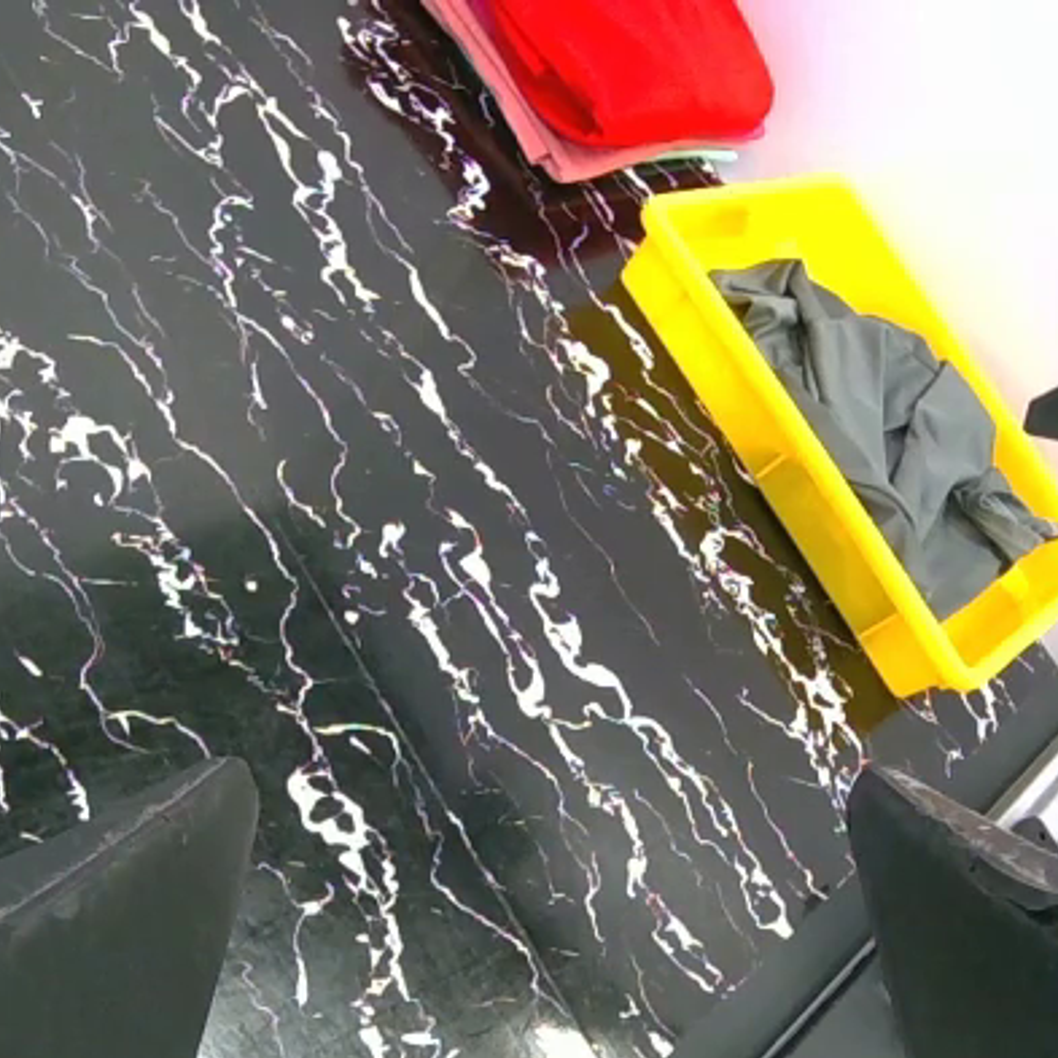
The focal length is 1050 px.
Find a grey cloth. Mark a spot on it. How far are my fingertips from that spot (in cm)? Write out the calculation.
Where the fingertips would meet: at (550, 792), depth ≈ 14.9 cm
Grey cloth: at (897, 418), depth ≈ 76.5 cm
Forward = object depth - fingertip depth = 76.5 - 14.9 = 61.6 cm
Right of the fingertips ≈ 24.6 cm
Down from the fingertips ≈ -19.3 cm
Straight-line distance = √(forward² + right² + down²) = √(61.6² + 24.6² + (-19.3)²) = 69.1 cm
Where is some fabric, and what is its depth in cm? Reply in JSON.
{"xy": [617, 74], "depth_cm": 68.0}
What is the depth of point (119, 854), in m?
0.11
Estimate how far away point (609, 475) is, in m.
0.64
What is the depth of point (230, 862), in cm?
14.1
